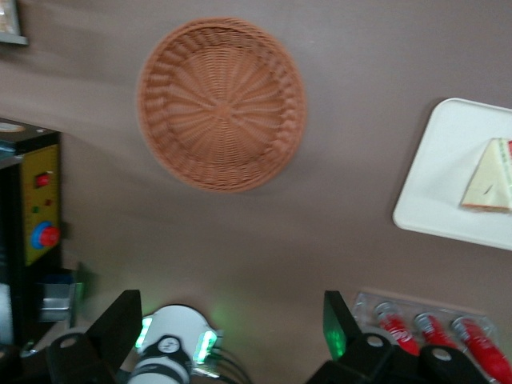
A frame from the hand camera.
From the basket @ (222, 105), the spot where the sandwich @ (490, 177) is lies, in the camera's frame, 20 in right, 5 in down and 1 in forward.
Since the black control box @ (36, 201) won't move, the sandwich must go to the left in the image to meet it.
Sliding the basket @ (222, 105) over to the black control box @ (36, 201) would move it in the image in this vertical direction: down.
